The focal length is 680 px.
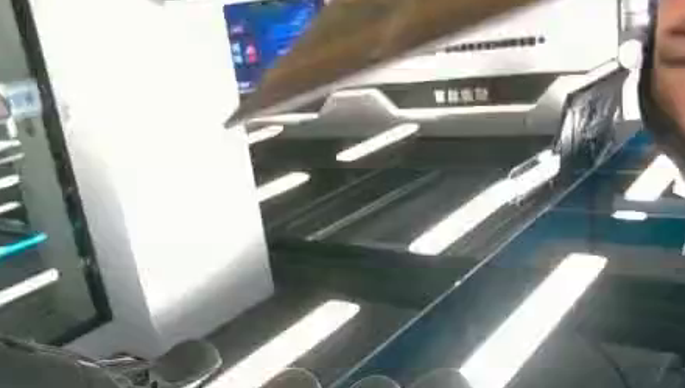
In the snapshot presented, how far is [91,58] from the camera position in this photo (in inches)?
124.26

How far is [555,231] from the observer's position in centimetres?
385.2

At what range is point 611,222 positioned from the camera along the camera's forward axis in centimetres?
381.7

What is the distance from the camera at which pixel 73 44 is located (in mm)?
3123

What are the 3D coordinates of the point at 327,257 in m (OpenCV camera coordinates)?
(-0.093, 0.373, 3.911)

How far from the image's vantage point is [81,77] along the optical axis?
3132 mm

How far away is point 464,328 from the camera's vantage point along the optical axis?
3086 mm

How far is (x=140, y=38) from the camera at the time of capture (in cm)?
331.3

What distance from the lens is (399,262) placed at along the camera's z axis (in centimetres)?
364.6

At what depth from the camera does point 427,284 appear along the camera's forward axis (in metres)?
3.530
